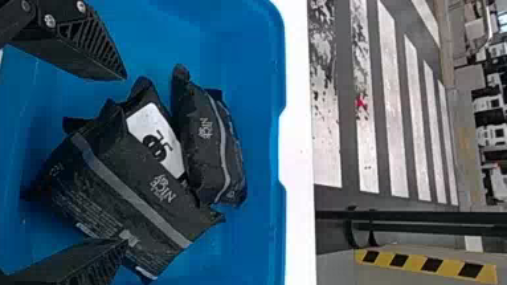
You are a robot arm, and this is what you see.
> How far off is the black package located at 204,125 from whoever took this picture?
26.2 centimetres.
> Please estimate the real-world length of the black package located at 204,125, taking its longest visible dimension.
11.3 centimetres.
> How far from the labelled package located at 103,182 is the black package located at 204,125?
10.0 centimetres.
